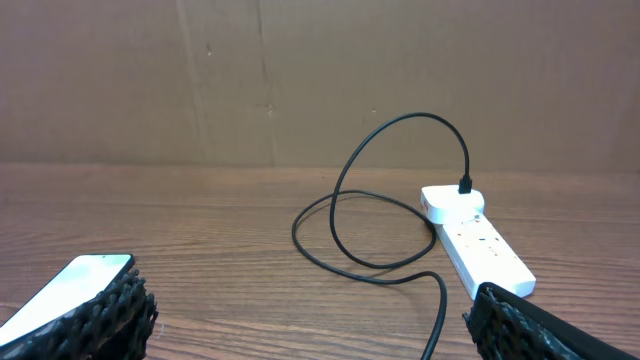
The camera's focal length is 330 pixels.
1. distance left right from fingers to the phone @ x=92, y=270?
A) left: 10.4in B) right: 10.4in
A) left: 10.4in
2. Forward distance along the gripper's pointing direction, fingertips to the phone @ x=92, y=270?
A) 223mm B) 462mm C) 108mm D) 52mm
A) 223mm
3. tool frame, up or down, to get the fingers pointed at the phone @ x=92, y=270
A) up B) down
B) down
